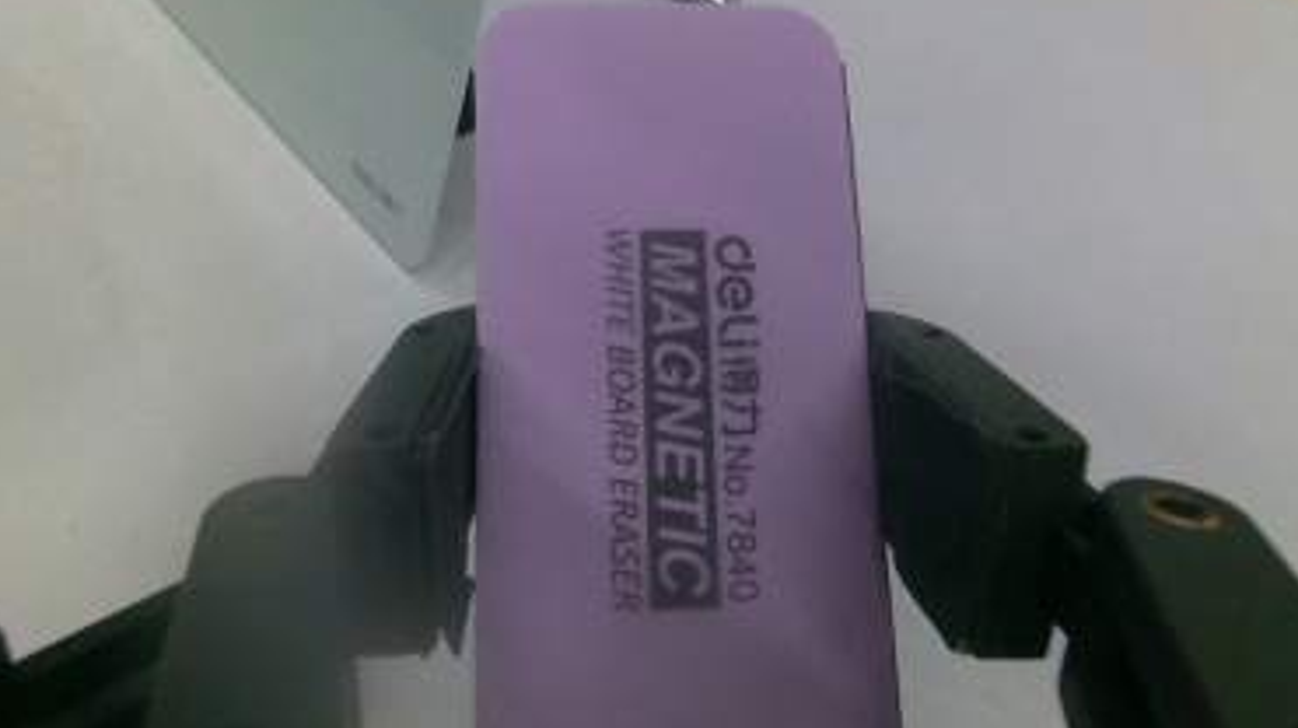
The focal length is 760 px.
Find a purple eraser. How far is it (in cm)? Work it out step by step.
Location: (687, 607)
Edge pixels: (481, 372), (865, 372)
Apparent span = 865 - 481 = 384 px
True span ≈ 4.6 cm
Distance from the camera = focal length · true span / apparent span = 760 · 4.6 / 384 = 9.1 cm
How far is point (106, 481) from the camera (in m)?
0.165
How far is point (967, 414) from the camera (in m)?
0.074
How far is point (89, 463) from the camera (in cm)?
16.7
